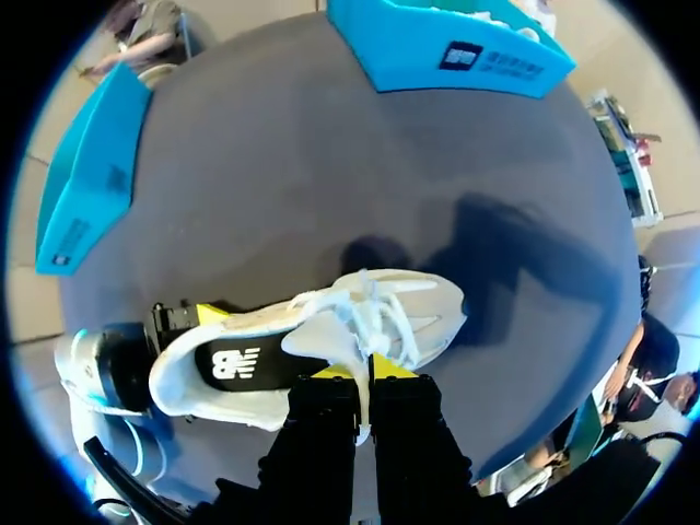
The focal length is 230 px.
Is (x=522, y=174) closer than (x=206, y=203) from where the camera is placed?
No

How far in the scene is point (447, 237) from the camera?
24.2 cm

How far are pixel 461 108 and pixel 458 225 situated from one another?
0.18 metres

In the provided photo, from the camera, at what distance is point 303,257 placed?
0.23 m

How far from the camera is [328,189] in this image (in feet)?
0.76

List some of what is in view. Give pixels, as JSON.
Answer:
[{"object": "tongue", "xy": [324, 331]}]

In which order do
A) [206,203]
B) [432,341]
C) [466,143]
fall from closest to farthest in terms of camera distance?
[432,341] → [206,203] → [466,143]

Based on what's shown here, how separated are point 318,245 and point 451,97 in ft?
0.93

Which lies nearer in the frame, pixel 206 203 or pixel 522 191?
pixel 206 203

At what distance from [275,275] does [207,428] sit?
26.2 cm

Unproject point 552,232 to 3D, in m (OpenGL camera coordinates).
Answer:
(0.279, 0.055, -0.256)

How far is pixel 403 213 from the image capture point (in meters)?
0.24

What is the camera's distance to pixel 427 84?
23.5cm

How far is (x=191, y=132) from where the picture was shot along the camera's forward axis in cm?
21.9

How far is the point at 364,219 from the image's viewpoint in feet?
0.77

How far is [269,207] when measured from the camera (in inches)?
8.95

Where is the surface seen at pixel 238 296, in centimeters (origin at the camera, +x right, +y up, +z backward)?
(-13.7, -3.0, -22.3)

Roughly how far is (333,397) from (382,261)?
172 millimetres
